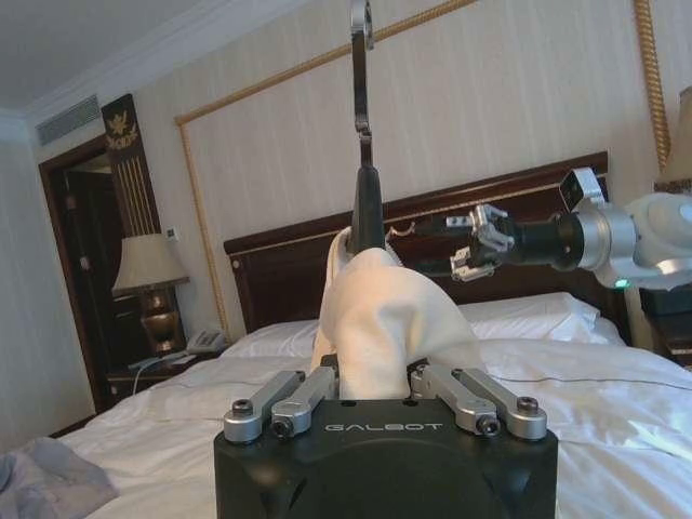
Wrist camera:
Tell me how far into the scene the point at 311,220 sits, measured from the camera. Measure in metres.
approximately 2.28 m

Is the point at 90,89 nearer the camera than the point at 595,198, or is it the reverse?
the point at 595,198

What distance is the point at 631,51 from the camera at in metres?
approximately 1.60 m

